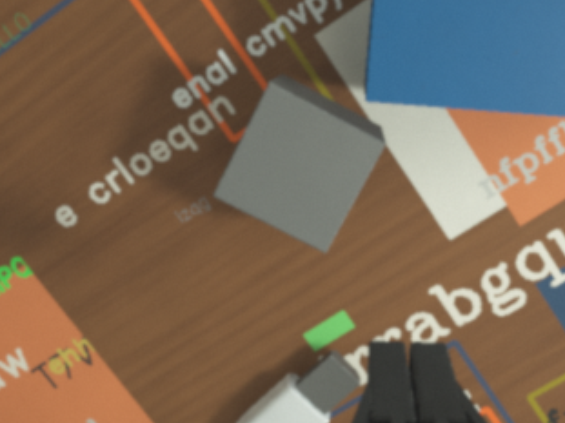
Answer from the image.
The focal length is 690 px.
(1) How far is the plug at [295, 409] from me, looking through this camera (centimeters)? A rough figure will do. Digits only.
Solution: 24
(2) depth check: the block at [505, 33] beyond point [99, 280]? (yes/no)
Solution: No.
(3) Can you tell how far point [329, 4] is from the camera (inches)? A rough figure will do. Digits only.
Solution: 9
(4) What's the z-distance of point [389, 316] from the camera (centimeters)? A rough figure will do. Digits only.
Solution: 24
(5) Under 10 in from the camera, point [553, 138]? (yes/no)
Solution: Yes.
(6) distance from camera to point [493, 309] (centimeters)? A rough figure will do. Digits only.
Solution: 24
